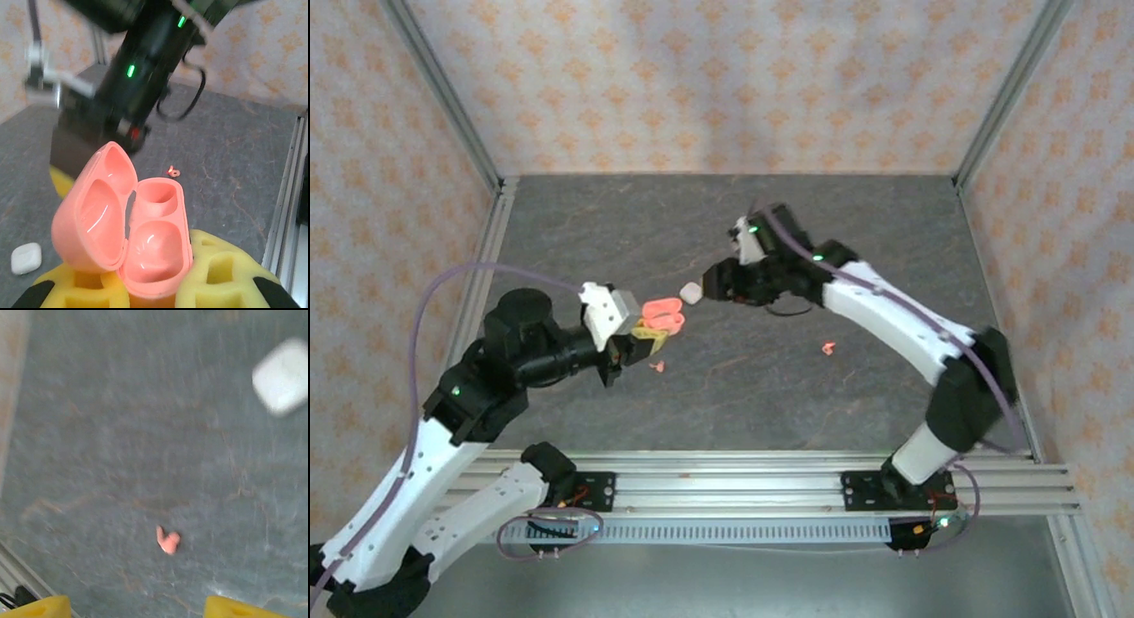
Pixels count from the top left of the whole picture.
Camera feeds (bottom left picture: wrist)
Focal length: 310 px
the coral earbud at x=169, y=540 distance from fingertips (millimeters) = 222
